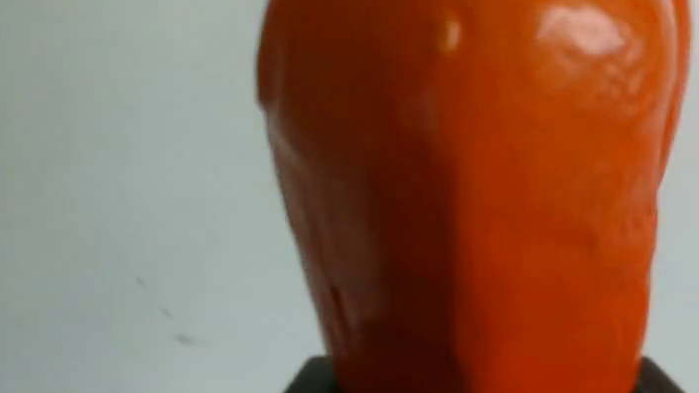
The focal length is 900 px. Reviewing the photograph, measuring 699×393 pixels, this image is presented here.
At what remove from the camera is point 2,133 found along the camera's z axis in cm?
17.3

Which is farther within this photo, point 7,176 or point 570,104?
point 7,176

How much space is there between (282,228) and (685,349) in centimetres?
11.5

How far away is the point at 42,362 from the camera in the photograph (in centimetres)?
19.2

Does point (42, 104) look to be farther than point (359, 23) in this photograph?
Yes

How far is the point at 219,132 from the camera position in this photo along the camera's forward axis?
18.2 cm

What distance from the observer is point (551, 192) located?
0.242 feet

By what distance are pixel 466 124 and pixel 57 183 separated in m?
0.127

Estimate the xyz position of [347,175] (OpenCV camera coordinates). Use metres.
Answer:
(0.000, -0.002, 0.075)

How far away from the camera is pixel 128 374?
0.647 feet

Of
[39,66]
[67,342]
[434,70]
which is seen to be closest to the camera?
[434,70]

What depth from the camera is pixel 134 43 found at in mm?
172

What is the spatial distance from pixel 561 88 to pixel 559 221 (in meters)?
0.012

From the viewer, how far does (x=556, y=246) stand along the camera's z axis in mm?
77

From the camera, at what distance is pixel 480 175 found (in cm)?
7.1

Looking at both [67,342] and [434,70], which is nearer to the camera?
[434,70]

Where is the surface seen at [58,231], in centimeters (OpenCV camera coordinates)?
(-5.6, 0.7, 18.3)

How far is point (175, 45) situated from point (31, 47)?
0.025 m

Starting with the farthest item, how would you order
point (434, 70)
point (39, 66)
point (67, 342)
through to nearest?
point (67, 342), point (39, 66), point (434, 70)

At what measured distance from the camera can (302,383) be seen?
10.7 centimetres

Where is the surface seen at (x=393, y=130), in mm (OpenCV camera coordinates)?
(3, -5, 71)

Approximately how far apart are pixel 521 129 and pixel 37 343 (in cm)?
14.6
